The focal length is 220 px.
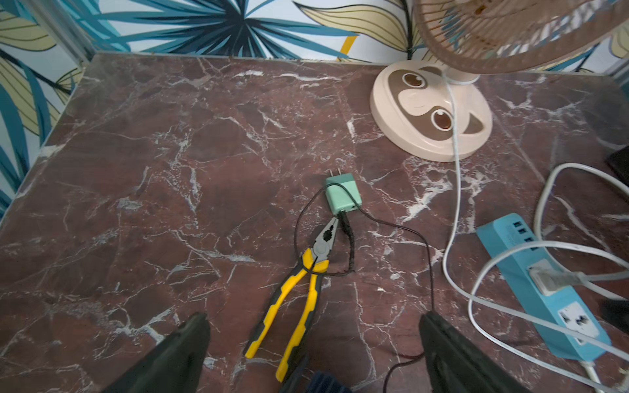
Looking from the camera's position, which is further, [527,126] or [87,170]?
[527,126]

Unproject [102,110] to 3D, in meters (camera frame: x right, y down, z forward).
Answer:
(-0.343, -0.129, 0.356)

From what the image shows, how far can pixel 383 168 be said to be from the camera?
0.356m

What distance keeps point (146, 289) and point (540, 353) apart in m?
0.474

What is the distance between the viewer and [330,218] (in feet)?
1.026

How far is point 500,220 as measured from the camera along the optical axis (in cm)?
29.9

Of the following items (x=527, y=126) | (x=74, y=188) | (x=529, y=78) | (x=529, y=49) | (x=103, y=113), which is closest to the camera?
(x=529, y=49)

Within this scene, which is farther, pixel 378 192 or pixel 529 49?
pixel 378 192

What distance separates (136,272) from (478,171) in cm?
51.6

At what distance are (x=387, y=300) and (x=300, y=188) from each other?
0.181m

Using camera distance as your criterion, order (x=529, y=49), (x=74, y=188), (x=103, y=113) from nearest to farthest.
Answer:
(x=529, y=49) → (x=74, y=188) → (x=103, y=113)

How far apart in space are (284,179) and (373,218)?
14.2cm

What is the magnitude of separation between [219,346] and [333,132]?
0.321 meters

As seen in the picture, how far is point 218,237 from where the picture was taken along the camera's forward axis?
0.945ft

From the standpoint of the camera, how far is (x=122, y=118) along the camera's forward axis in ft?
1.161

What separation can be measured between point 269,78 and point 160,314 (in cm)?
38.4

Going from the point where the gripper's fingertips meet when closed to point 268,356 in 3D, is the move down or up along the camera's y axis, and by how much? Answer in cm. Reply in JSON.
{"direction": "down", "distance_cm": 11.4}

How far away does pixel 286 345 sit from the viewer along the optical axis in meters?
0.245

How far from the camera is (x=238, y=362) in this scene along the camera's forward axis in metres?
0.236

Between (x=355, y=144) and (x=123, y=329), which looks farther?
(x=355, y=144)

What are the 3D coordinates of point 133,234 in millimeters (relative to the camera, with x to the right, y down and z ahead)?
(-230, 47, 281)

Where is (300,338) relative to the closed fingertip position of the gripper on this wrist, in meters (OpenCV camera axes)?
(-0.014, 0.094, 0.141)

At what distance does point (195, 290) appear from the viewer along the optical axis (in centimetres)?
26.0

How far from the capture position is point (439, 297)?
0.922 ft

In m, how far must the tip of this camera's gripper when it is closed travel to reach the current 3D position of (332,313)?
0.188

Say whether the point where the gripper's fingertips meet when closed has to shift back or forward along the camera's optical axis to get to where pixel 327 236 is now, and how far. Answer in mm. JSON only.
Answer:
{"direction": "forward", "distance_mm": 192}

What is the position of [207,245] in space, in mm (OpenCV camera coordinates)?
(-137, 60, 283)
